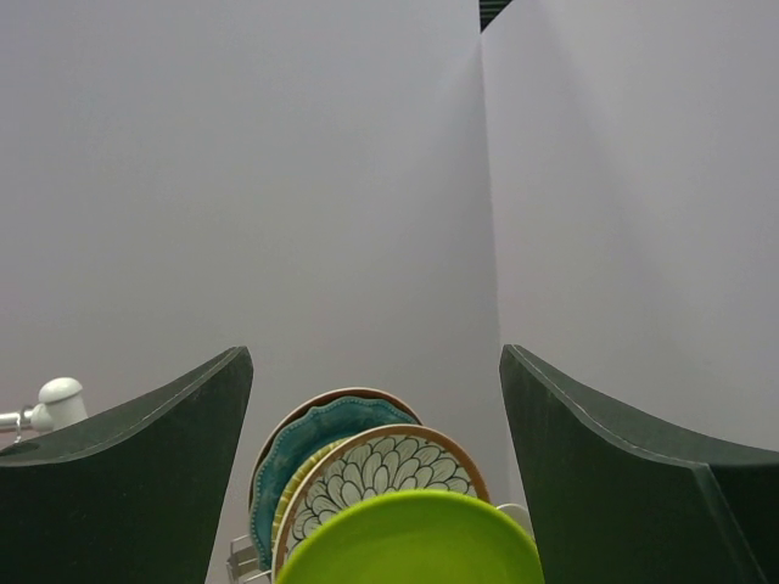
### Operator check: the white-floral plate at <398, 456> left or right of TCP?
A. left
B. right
B

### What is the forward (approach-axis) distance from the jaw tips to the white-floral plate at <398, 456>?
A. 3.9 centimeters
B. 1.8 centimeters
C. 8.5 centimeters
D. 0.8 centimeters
C

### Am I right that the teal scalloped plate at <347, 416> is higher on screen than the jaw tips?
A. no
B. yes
A

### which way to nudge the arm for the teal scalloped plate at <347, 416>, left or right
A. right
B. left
B

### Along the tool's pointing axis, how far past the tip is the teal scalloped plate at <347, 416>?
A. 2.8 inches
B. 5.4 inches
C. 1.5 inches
B

